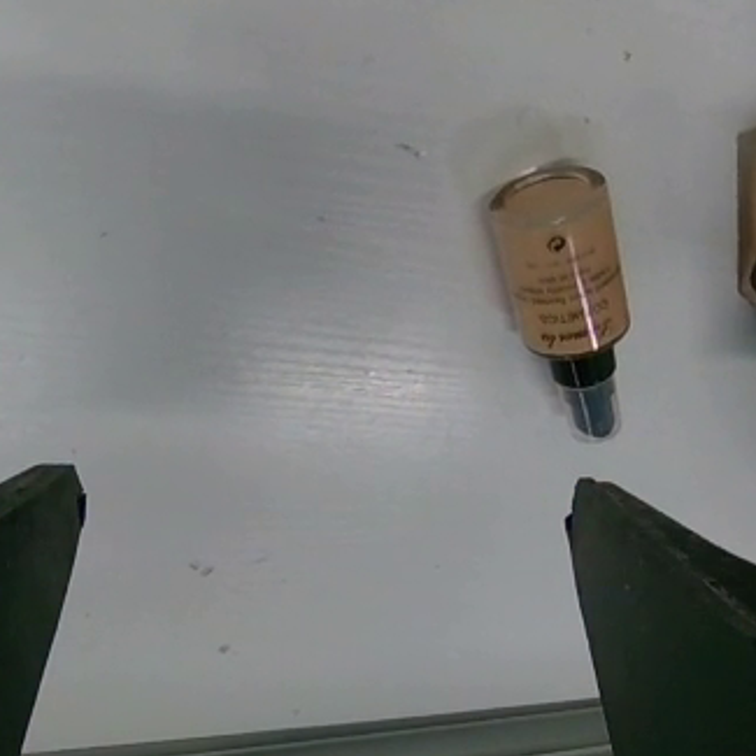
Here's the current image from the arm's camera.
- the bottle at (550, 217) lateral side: right
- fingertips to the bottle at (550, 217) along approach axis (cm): 13.0
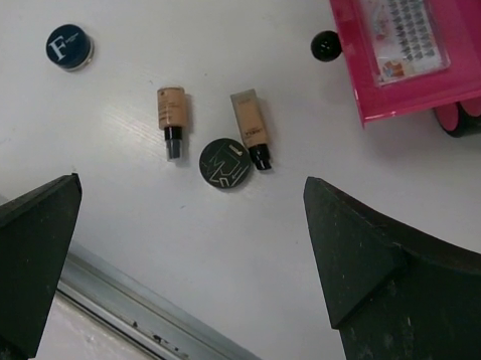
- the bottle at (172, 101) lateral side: left
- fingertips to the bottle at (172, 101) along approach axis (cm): 27.7
